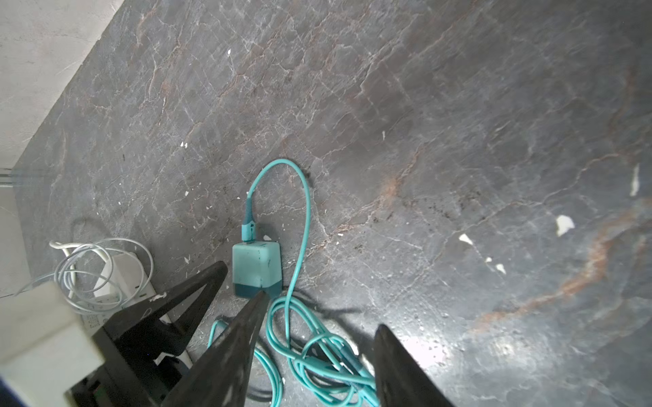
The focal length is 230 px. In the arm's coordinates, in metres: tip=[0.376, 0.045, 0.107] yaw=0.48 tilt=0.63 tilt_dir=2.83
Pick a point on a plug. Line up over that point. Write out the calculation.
Plug: pixel (255, 264)
Going straight down, the gripper lands at: (365, 267)
Error right in the picture ≈ -0.088 m
Error up in the picture ≈ -0.002 m
Picture right, in the arm's axes = (cos(yaw), sin(yaw)) = (cos(0.48), sin(0.48)) = (0.887, 0.462)
Picture up, in the arm's axes = (-sin(yaw), cos(yaw)) = (-0.462, 0.887)
Move = error right * picture right + error up * picture up = -0.088 * (0.887, 0.462) + (-0.002) * (-0.462, 0.887) = (-0.077, -0.042) m
Goal = tip + move = (0.376, 0.045) + (-0.077, -0.042) = (0.299, 0.003) m
Distance to move = sqrt((-0.077)^2 + (-0.042)^2) = 0.088 m
Lined up before moving (within 0.02 m)? 0.088 >= 0.02, so no
